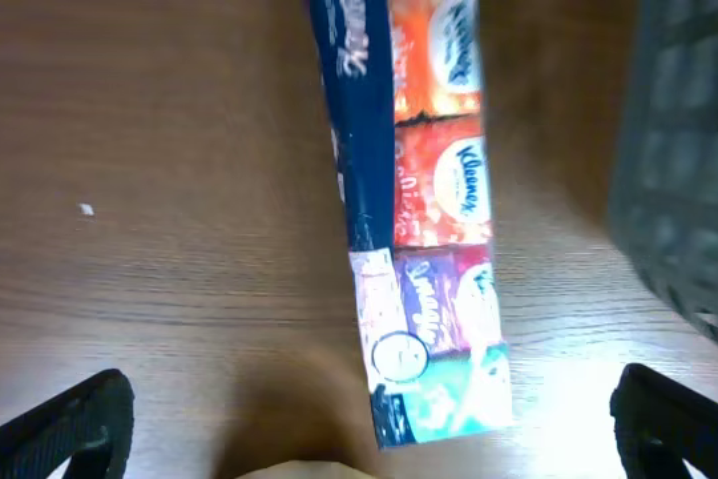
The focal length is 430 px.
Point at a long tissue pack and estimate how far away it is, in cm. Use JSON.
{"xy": [399, 53], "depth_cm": 16.7}
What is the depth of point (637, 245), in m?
0.224
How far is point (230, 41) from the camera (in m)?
0.215
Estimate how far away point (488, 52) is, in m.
0.229
